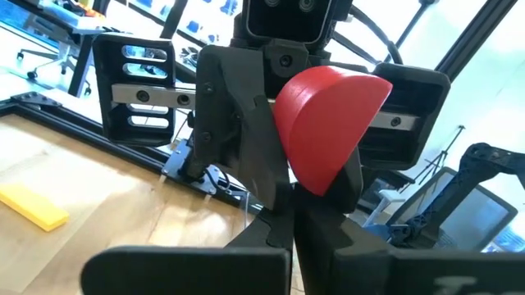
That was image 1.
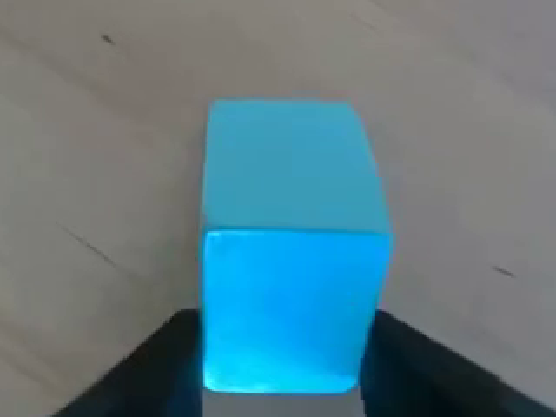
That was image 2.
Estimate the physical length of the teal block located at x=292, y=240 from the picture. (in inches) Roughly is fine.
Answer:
Somewhere around 2 inches.
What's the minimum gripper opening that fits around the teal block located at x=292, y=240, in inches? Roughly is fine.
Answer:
Looks like 1 inch.
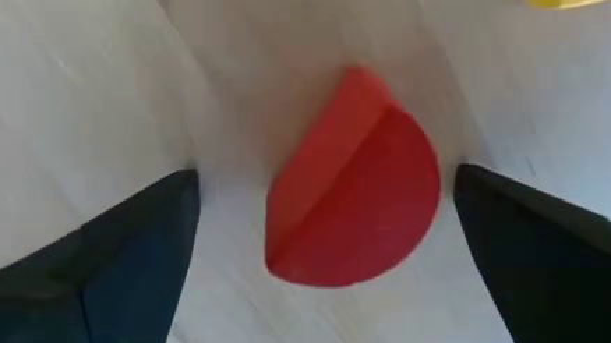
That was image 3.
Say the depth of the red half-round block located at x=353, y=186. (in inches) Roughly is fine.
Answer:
Its depth is about 3 inches.
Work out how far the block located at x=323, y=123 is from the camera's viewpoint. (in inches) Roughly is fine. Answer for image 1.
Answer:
The block located at x=323, y=123 sits about 4 inches away.
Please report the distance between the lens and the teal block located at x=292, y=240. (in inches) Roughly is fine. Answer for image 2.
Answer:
Looks like 3 inches.
